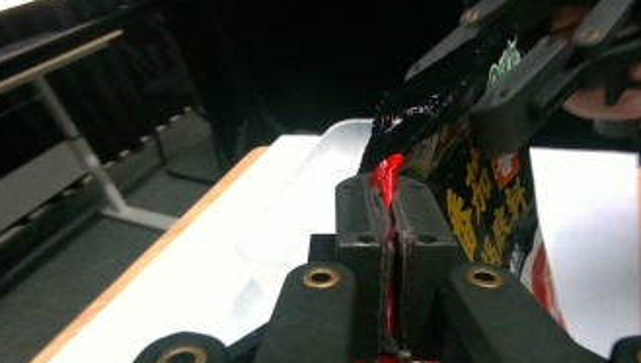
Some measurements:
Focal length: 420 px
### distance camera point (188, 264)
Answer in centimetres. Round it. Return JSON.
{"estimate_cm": 51}

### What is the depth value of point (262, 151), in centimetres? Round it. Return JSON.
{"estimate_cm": 74}

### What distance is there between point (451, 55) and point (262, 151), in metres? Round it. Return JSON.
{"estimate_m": 0.60}

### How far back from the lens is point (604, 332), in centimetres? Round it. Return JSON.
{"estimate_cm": 31}

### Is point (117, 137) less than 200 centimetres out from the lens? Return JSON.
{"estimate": false}

